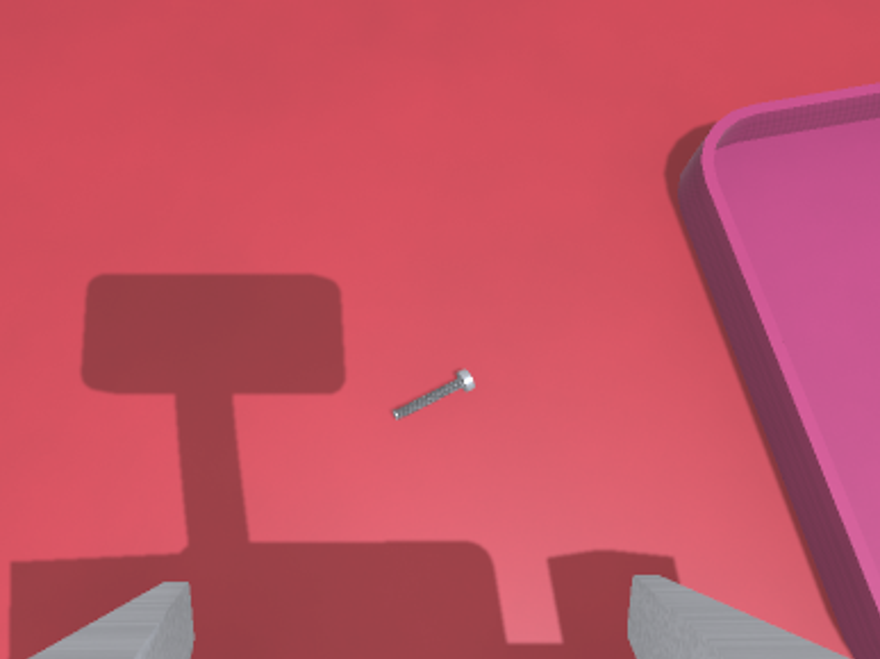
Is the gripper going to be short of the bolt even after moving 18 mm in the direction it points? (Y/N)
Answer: Y
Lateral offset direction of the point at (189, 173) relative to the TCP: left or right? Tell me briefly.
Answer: Left, no doubt.
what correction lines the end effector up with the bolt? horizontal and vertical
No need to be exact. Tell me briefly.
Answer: You'd go 9 mm to the right and 38 mm up.
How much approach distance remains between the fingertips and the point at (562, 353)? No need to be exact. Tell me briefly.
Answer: Around 46 mm forward.
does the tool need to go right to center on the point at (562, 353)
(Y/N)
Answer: Y
